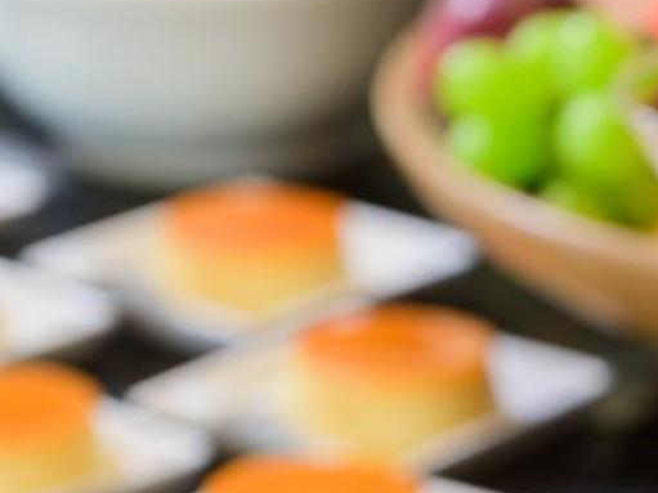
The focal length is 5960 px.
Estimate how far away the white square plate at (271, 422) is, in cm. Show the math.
Endpoints: (133, 397), (614, 379)
Physical size ≈ 12.7 cm
Size in the image = √((614 - 133)² + (397 - 379)²) = 481 px
Depth = focal length × physical size / size in the image = 5960 × 12.7 / 481 = 157.4 cm
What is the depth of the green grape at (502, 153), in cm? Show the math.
Endpoints: (446, 137), (548, 162)
Physical size ≈ 2.8 cm
Size in the image = √((548 - 446)² + (162 - 137)²) = 105 px
Depth = focal length × physical size / size in the image = 5960 × 2.8 / 105 = 158.9 cm
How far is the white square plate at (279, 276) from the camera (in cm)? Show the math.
Endpoints: (29, 262), (474, 251)
Physical size ≈ 12.9 cm
Size in the image = √((474 - 29)² + (262 - 251)²) = 445 px
Depth = focal length × physical size / size in the image = 5960 × 12.9 / 445 = 172.8 cm
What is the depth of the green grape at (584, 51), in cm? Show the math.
Endpoints: (535, 63), (630, 35)
Physical size ≈ 2.7 cm
Size in the image = √((630 - 535)² + (63 - 35)²) = 99 px
Depth = focal length × physical size / size in the image = 5960 × 2.7 / 99 = 162.5 cm
